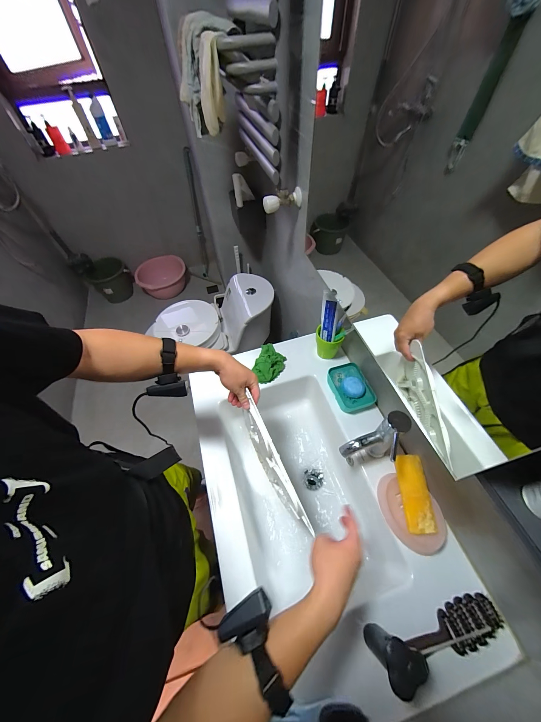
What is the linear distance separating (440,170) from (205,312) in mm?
1795

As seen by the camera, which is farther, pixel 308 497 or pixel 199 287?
pixel 199 287

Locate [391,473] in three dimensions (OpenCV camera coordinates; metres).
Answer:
(0.279, 0.261, 0.607)

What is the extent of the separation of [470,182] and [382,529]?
159.5 cm

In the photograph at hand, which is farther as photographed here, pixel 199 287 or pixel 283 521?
pixel 199 287

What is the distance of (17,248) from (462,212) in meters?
2.328

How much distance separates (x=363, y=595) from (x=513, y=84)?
1.815 m

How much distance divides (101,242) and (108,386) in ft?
3.300

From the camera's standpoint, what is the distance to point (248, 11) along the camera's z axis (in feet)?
2.046

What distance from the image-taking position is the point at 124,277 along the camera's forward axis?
1869 mm

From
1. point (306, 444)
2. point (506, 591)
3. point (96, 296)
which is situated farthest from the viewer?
point (96, 296)

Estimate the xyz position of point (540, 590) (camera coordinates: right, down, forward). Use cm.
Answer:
(44.4, 37.8, 43.2)

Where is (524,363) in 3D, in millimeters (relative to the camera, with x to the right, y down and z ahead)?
(526, 5, 550)

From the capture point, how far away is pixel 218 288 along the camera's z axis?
2051 mm

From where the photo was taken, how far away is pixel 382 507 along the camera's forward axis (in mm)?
567

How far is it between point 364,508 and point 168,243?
2.050 m

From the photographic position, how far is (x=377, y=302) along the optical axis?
1936mm

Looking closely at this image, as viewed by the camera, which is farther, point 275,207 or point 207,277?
point 207,277

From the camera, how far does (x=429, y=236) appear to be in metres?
1.571

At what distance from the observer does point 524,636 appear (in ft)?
1.461

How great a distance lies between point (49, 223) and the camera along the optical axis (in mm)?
1615

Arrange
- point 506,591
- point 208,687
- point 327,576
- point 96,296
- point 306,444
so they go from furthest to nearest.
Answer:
point 96,296, point 306,444, point 506,591, point 327,576, point 208,687

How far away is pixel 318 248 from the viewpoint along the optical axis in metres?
2.208
